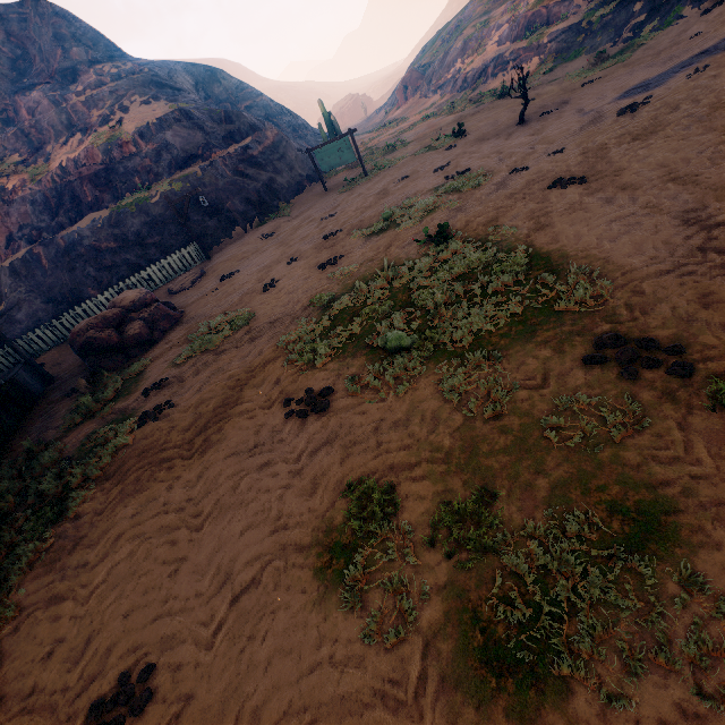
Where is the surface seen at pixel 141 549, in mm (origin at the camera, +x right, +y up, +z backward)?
(-2733, -2313, -4473)

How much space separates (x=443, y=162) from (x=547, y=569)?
14.8 metres

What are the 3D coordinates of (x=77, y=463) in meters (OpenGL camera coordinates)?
(-5.33, -1.90, -6.78)

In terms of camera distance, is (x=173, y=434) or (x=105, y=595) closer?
(x=105, y=595)

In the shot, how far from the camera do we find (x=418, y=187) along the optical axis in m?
12.8

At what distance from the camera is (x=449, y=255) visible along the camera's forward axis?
7.41m

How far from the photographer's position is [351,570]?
3229 mm

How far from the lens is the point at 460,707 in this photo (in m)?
2.34

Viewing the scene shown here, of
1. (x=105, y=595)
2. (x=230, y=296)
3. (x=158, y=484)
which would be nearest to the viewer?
(x=105, y=595)

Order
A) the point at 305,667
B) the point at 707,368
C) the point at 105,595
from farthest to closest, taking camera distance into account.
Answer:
the point at 105,595 > the point at 707,368 > the point at 305,667

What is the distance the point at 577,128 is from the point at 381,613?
1314 centimetres

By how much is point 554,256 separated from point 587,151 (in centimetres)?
505

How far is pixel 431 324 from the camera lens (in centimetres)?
574

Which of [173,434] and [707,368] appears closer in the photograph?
[707,368]

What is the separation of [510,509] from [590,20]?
91.9 feet

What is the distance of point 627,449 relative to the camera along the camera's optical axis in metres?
3.16

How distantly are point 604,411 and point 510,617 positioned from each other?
2051 millimetres

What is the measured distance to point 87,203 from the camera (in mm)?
21312

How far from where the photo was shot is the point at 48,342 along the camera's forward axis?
50.6 feet

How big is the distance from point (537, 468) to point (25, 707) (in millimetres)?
5399

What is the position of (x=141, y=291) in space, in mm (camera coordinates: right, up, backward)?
(-7069, 2260, -11570)

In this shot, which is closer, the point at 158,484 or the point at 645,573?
the point at 645,573

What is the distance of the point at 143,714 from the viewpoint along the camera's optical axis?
308cm
